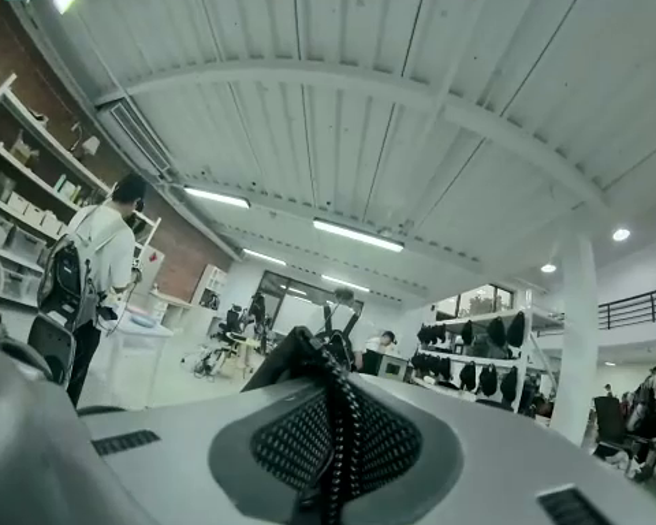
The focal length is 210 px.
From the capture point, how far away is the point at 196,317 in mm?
4933

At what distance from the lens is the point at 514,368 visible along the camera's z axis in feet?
3.512

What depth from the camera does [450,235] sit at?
250.6cm

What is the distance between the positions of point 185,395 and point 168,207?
379.1 cm

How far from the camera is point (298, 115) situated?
1.676 metres

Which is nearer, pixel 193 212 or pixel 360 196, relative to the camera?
pixel 360 196

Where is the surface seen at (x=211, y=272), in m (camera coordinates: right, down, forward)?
(-3.162, 0.257, 5.259)

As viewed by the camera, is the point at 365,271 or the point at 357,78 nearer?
the point at 357,78

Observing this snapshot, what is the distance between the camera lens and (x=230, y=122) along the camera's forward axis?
1951 millimetres

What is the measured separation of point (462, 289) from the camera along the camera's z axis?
3304 mm

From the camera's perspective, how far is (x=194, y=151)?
259.0 cm

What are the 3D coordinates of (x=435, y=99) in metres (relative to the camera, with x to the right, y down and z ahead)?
(0.636, -1.021, 0.989)

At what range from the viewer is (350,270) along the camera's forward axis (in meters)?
4.791

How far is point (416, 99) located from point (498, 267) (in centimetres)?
253.3

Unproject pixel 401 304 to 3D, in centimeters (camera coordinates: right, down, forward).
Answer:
(191.6, 109.8, 515.0)

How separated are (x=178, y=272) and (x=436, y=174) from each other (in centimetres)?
553.0

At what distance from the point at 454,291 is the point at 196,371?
4.749 metres

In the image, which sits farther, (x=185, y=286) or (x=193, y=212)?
(x=185, y=286)

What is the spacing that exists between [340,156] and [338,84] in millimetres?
882

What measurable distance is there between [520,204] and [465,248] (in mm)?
1130

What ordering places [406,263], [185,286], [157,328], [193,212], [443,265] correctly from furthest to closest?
1. [185,286]
2. [193,212]
3. [406,263]
4. [443,265]
5. [157,328]

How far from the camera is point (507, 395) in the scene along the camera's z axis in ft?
3.303

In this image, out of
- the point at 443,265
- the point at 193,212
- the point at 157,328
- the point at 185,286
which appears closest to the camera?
the point at 157,328
